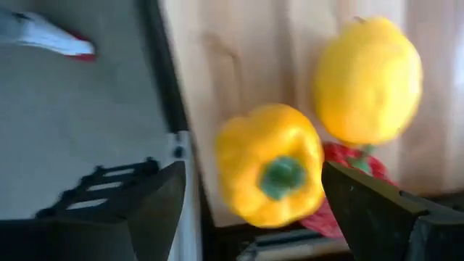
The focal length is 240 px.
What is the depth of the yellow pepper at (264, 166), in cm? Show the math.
Real size ≈ 6.5 cm
Endpoints: (219, 172), (323, 159)
Apparent size = √((323 - 219)² + (172 - 159)²) = 105 px
Distance = focal length × real size / apparent size = 240 × 6.5 / 105 = 14.9 cm
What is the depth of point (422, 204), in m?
0.066
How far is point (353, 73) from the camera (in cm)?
13.9
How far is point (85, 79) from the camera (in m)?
1.043
